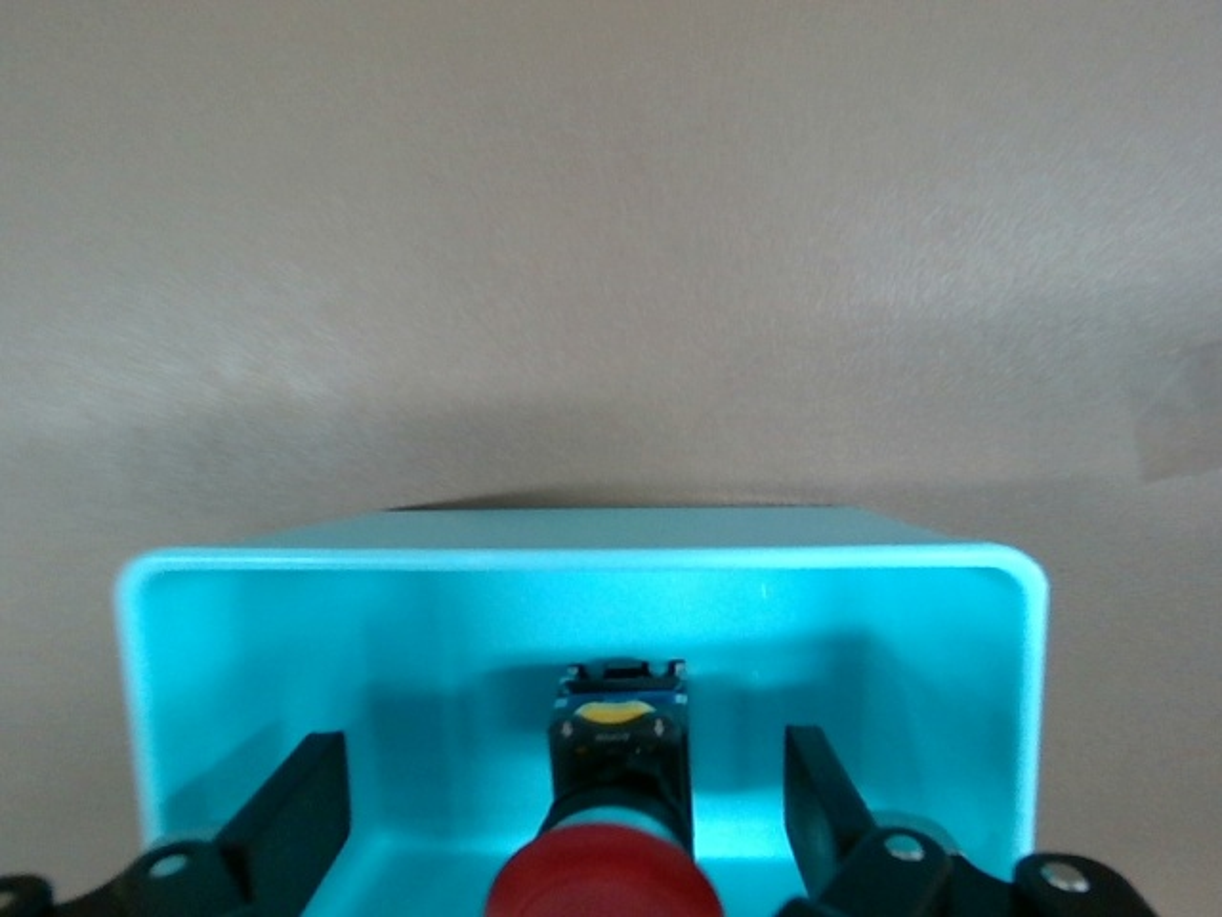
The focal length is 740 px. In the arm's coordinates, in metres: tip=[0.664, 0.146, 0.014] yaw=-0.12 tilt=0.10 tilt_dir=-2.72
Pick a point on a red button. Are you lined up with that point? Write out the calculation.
Red button: pixel (602, 883)
Going straight down, the gripper lands at: (570, 746)
Gap right in the picture ≈ 0.012 m
Gap up in the picture ≈ 0.007 m (as if seen from straight overhead; perspective puts the point's pixel below the landing spot)
Picture right, in the arm's axes = (cos(yaw), sin(yaw)) = (cos(-0.12), sin(-0.12)) = (0.993, -0.120)
Picture up, in the arm's axes = (-sin(yaw), cos(yaw)) = (0.120, 0.993)
Move = gap right × picture right + gap up × picture up = 0.012 × (0.993, -0.120) + 0.007 × (0.120, 0.993) = (0.013, 0.006) m
New position = tip + move = (0.664, 0.146) + (0.013, 0.006) = (0.677, 0.152) m
Length of the move = √(0.013² + 0.006²) = 0.014 m
Lined up (within 0.02 m)? 0.014 < 0.02, so yes
